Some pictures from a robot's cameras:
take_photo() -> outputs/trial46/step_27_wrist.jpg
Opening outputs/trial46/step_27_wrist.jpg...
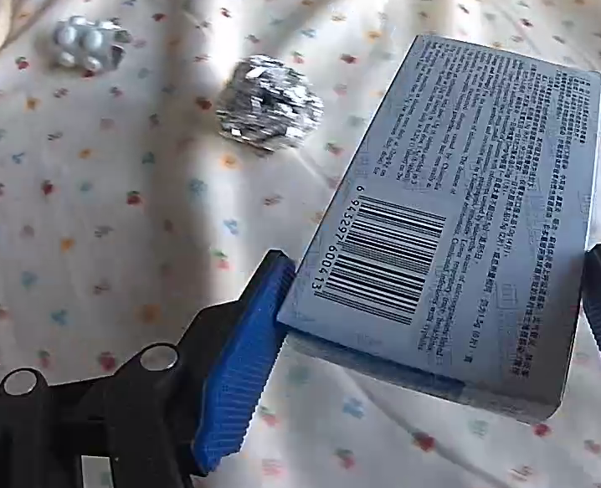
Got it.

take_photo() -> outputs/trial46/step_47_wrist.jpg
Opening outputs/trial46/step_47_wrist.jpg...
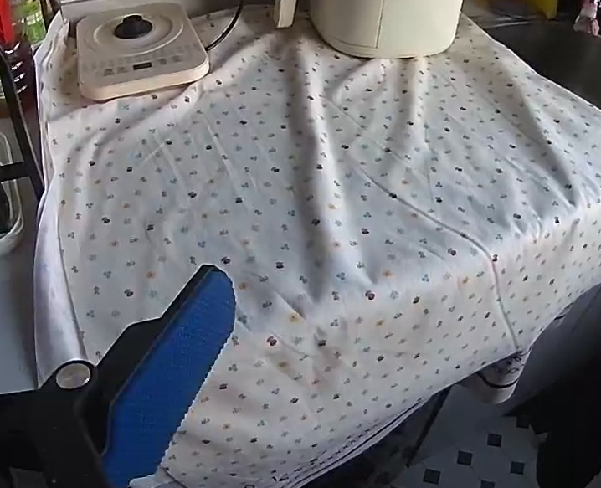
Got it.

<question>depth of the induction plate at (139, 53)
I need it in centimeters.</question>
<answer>61.2 cm</answer>
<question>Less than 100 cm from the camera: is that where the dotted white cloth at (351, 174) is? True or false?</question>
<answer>true</answer>
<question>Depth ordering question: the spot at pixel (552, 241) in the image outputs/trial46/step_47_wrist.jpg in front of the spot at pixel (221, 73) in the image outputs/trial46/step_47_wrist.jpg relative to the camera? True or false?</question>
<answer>true</answer>
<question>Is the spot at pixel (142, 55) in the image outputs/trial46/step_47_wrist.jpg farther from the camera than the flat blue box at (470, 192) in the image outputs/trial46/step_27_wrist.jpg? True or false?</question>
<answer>true</answer>
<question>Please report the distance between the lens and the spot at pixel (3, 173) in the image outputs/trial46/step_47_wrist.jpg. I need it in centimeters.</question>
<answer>40.2 cm</answer>
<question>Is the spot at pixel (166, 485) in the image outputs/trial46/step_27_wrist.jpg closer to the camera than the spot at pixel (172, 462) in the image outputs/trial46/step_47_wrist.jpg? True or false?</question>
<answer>true</answer>
